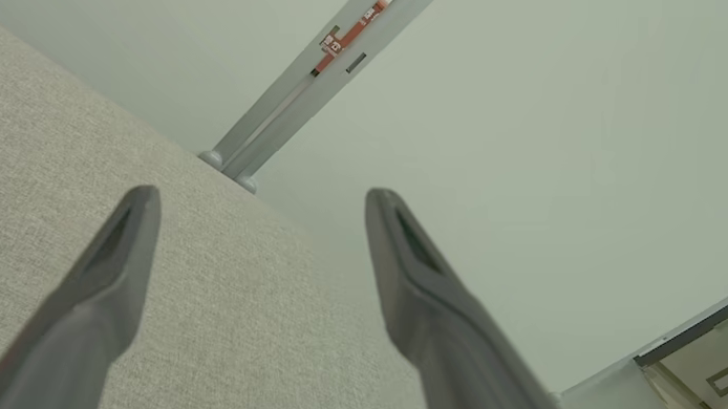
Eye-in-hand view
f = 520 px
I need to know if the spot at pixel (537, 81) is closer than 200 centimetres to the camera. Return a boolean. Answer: True
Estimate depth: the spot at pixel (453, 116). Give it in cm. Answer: 80.5 centimetres
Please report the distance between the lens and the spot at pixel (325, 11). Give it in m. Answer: 0.675 metres
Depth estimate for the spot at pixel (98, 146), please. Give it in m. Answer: 0.327 metres
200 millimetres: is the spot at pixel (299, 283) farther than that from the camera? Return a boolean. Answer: True
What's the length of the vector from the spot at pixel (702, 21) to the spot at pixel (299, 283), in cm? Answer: 72.2 centimetres
